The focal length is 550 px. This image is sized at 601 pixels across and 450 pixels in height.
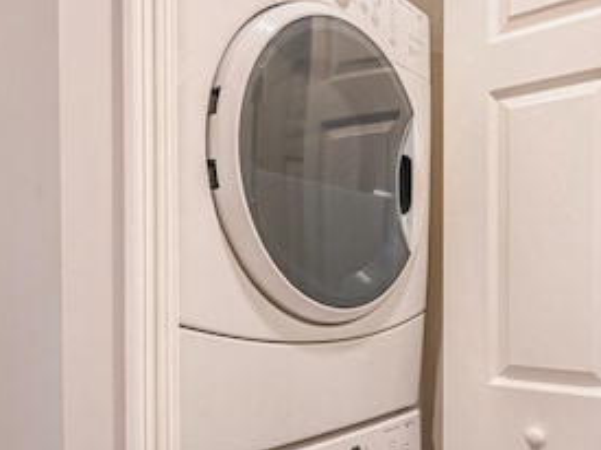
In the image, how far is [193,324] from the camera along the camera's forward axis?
2.51ft

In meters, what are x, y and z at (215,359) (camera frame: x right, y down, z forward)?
(-0.12, 0.20, 0.79)

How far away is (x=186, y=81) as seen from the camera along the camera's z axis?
2.60ft

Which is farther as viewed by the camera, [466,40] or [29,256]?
[466,40]

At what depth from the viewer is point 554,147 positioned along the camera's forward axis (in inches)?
43.4

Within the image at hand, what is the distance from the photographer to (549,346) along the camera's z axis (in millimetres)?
1064

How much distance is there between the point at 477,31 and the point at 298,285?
0.73 m

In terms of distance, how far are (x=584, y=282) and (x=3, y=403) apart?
1.01 metres

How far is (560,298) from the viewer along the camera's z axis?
1062 mm

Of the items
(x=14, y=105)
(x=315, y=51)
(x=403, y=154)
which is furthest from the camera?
(x=403, y=154)

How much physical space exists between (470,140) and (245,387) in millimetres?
750

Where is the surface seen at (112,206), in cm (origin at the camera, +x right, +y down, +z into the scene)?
(-22, -2, 68)

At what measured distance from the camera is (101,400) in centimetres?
64

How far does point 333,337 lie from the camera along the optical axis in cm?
98

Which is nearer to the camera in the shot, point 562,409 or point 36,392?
point 36,392

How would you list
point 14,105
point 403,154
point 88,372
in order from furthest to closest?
point 403,154 > point 14,105 > point 88,372

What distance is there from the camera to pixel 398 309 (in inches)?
44.9

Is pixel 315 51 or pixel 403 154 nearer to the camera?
pixel 315 51

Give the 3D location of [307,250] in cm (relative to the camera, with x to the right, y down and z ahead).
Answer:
(2, 5, 92)

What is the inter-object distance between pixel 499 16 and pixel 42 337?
3.56 ft

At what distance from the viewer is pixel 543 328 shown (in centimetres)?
108

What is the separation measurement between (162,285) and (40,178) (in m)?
0.19

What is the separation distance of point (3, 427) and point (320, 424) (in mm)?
488
